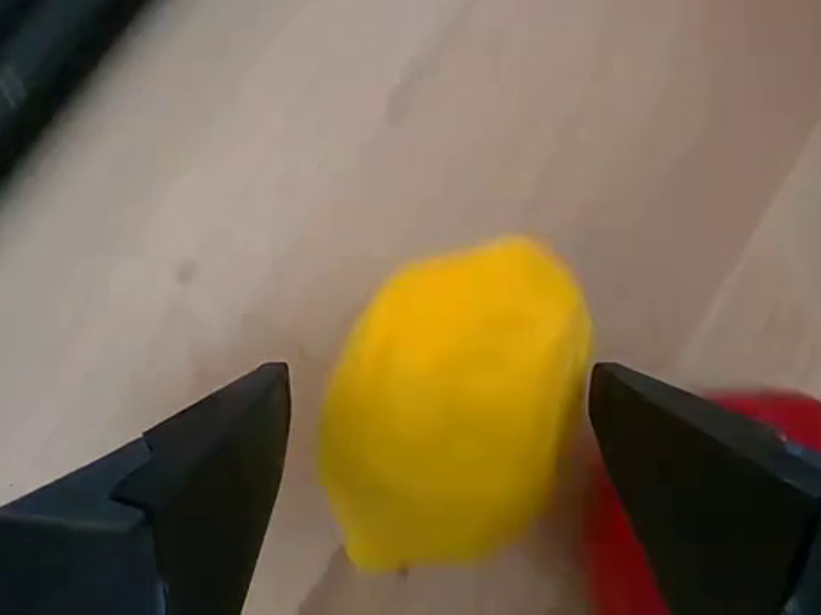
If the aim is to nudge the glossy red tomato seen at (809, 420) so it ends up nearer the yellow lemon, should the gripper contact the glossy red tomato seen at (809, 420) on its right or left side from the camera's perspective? Right
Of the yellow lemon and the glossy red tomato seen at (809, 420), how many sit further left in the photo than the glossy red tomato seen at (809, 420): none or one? One
